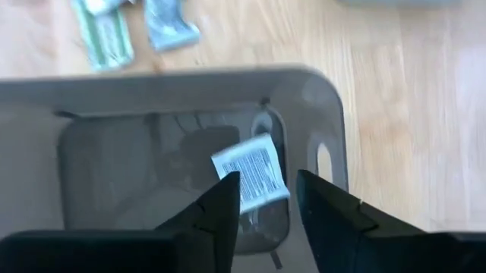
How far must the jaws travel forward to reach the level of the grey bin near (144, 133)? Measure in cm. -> 8.5
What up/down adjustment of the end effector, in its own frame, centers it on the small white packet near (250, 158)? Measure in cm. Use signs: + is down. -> 2.8
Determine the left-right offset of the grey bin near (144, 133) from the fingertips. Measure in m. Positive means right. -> -0.089
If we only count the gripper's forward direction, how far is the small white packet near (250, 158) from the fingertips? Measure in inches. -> 3.2
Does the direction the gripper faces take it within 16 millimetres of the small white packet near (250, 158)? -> No
